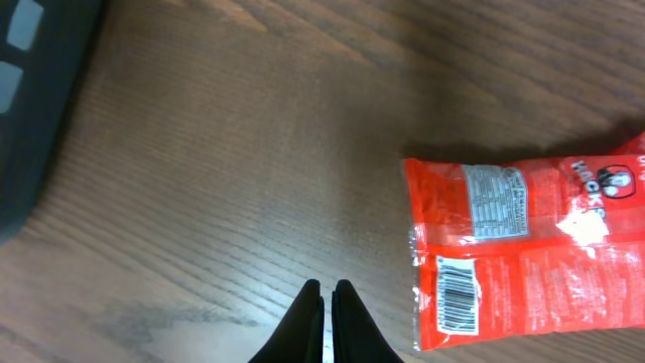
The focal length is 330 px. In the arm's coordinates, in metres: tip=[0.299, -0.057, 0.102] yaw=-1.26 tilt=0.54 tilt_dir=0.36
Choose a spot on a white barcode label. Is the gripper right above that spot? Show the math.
White barcode label: pixel (458, 303)
Spot straight below the gripper: (328, 249)
Gap right in the image ≈ 0.072 m
Gap up in the image ≈ -0.025 m
Image right, in the arm's axes = (cos(yaw), sin(yaw)) = (cos(-1.26), sin(-1.26)) = (0.306, -0.952)
Image up, in the arm's axes = (-sin(yaw), cos(yaw)) = (0.952, 0.306)
Move = gap right × image right + gap up × image up = 0.072 × (0.306, -0.952) + (-0.025) × (0.952, 0.306) = (-0.002, -0.076) m
Target = tip + move = (0.299, -0.057) + (-0.002, -0.076) = (0.297, -0.133) m
Distance to move = √((-0.002)² + (-0.076)²) = 0.076 m
Lined up (within 0.02 m)? 0.076 ≥ 0.02, so no
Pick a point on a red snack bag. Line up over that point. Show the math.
Red snack bag: pixel (529, 227)
Spot straight below the gripper: (328, 249)
Gap right in the image ≈ 0.108 m
Gap up in the image ≈ 0.017 m
Image right, in the arm's axes = (cos(yaw), sin(yaw)) = (cos(-1.26), sin(-1.26)) = (0.306, -0.952)
Image up, in the arm's axes = (-sin(yaw), cos(yaw)) = (0.952, 0.306)
Move = gap right × image right + gap up × image up = 0.108 × (0.306, -0.952) + 0.017 × (0.952, 0.306) = (0.049, -0.098) m
Target = tip + move = (0.299, -0.057) + (0.049, -0.098) = (0.348, -0.155) m
Distance to move = √(0.049² + (-0.098)²) = 0.110 m
Lined up already (within 0.02 m)? 0.110 ≥ 0.02, so no
